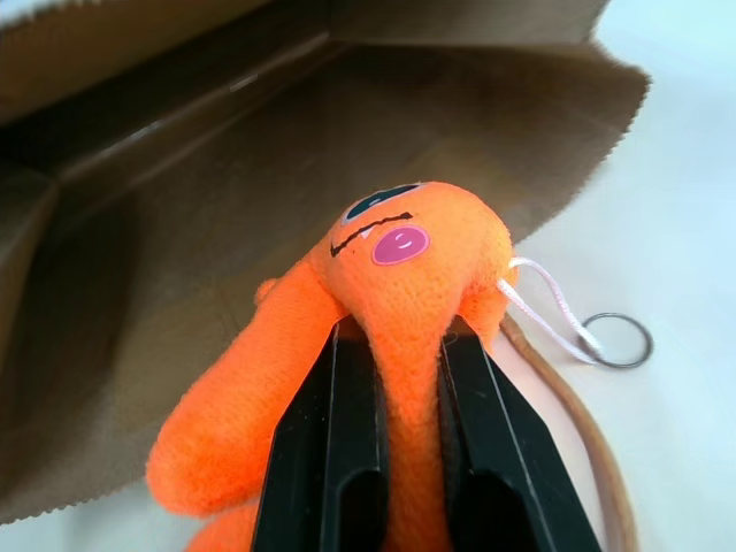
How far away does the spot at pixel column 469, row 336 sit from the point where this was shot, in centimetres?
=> I'd estimate 7.8 centimetres.
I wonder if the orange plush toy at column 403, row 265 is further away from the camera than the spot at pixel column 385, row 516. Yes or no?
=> Yes.
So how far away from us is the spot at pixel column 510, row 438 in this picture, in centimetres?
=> It's roughly 6.1 centimetres from the lens.
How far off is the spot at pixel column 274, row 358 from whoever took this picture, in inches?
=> It's 4.0 inches away.
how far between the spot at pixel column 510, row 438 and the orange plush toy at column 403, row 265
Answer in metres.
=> About 0.035 metres, straight-line.
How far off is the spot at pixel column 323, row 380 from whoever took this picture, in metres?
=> It's 0.072 metres away.
